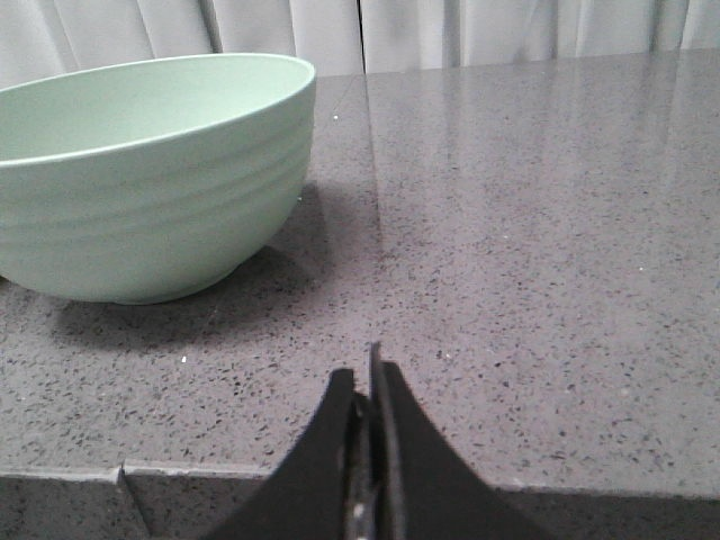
Could you estimate how far the bowl near (146, 180) is from the camera, in cm? Answer in a sentence. -> The distance between the lens and the bowl near (146, 180) is 20.6 cm.
What's the straight distance from the spot at pixel (179, 233) over to the bowl near (146, 180), in cm? Answer in a sentence. -> From the spot at pixel (179, 233) to the bowl near (146, 180) it is 2.9 cm.
Could you figure out which of the spot at pixel (37, 62) and the spot at pixel (179, 233) is farther away? Answer in a sentence. -> Depth comparison of the spot at pixel (37, 62) and the spot at pixel (179, 233): the farther is the spot at pixel (37, 62).
the spot at pixel (434, 313) vs the spot at pixel (393, 204), which is further away
Answer in a sentence. -> In terms of distance to the camera, between the spot at pixel (434, 313) and the spot at pixel (393, 204) the larger belongs to the spot at pixel (393, 204).
Camera-to-spot at pixel (275, 140) range, in cm? Answer in a sentence. -> Relative to the camera, the spot at pixel (275, 140) sits at a depth of 23.6 cm.
Distance of the spot at pixel (179, 468) from the lens, in cm? Answer in a sentence. -> Measured from the camera, the spot at pixel (179, 468) is 19.5 cm away.
how far is it the spot at pixel (275, 140) to the spot at pixel (37, 62)
Answer in cm. Answer in a sentence. -> The direct distance between the spot at pixel (275, 140) and the spot at pixel (37, 62) works out to 72.9 cm.
Range to the spot at pixel (611, 314), in cm? Answer in a sentence. -> The image puts the spot at pixel (611, 314) at a depth of 24.4 cm.
